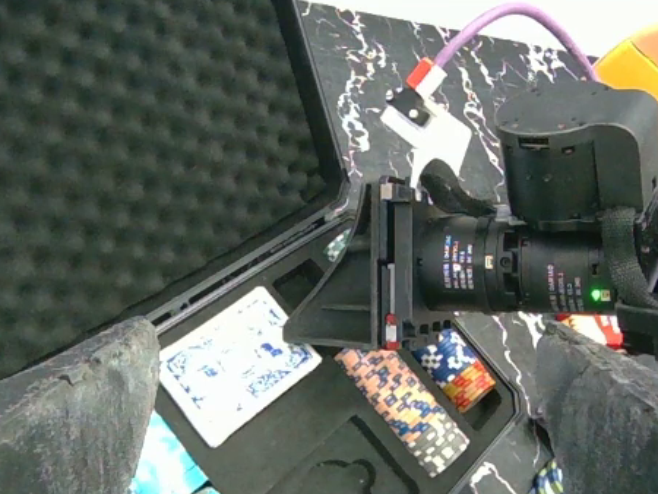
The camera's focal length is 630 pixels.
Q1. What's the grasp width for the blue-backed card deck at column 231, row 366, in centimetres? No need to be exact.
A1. It measures about 8cm.

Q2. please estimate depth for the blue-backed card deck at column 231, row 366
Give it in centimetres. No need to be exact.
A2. Roughly 40cm from the viewpoint.

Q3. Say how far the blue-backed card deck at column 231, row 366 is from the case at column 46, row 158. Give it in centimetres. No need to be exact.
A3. About 17cm.

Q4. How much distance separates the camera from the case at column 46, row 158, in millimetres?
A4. Roughly 366mm.

